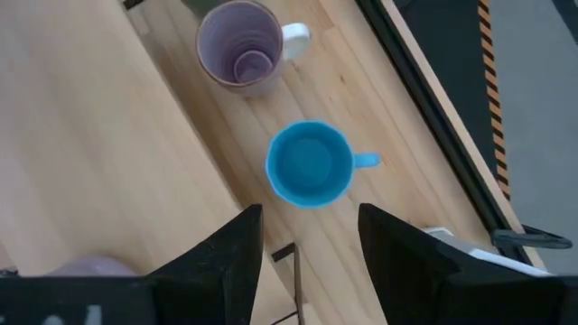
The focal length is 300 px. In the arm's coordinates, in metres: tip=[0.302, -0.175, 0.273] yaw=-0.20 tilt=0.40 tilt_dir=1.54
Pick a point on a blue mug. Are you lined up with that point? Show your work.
Blue mug: pixel (312, 162)
Going straight down, the gripper lands at: (310, 185)
Offset right in the picture: about 0.002 m
Offset up in the picture: about 0.029 m
Picture right, in the arm's axes = (cos(yaw), sin(yaw)) = (cos(-0.20), sin(-0.20)) = (0.980, -0.199)
Picture up, in the arm's axes = (-sin(yaw), cos(yaw)) = (0.199, 0.980)
Move = offset right * picture right + offset up * picture up = 0.002 * (0.980, -0.199) + 0.029 * (0.199, 0.980) = (0.008, 0.028) m
Target = tip + move = (0.302, -0.175) + (0.008, 0.028) = (0.310, -0.147) m
Distance to move = sqrt(0.008^2 + 0.028^2) = 0.029 m
Lined up (within 0.02 m)? 0.029 >= 0.02, so no
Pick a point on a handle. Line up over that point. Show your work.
Handle: pixel (366, 159)
Going straight down, the gripper lands at: (310, 185)
Offset right in the picture: about 0.056 m
Offset up in the picture: about 0.030 m
Picture right, in the arm's axes = (cos(yaw), sin(yaw)) = (cos(-0.20), sin(-0.20)) = (0.980, -0.199)
Picture up, in the arm's axes = (-sin(yaw), cos(yaw)) = (0.199, 0.980)
Move = offset right * picture right + offset up * picture up = 0.056 * (0.980, -0.199) + 0.030 * (0.199, 0.980) = (0.061, 0.018) m
Target = tip + move = (0.302, -0.175) + (0.061, 0.018) = (0.363, -0.157) m
Distance to move = sqrt(0.061^2 + 0.018^2) = 0.064 m
Lined up before moving (within 0.02 m)? 0.064 >= 0.02, so no
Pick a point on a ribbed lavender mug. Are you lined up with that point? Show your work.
Ribbed lavender mug: pixel (246, 45)
Going straight down, the gripper lands at: (310, 185)
Offset right in the picture: about -0.078 m
Offset up in the picture: about 0.171 m
Picture right, in the arm's axes = (cos(yaw), sin(yaw)) = (cos(-0.20), sin(-0.20)) = (0.980, -0.199)
Picture up, in the arm's axes = (-sin(yaw), cos(yaw)) = (0.199, 0.980)
Move = offset right * picture right + offset up * picture up = -0.078 * (0.980, -0.199) + 0.171 * (0.199, 0.980) = (-0.042, 0.183) m
Target = tip + move = (0.302, -0.175) + (-0.042, 0.183) = (0.260, 0.008) m
Distance to move = sqrt((-0.042)^2 + 0.183^2) = 0.188 m
Lined up (within 0.02 m)? 0.188 >= 0.02, so no
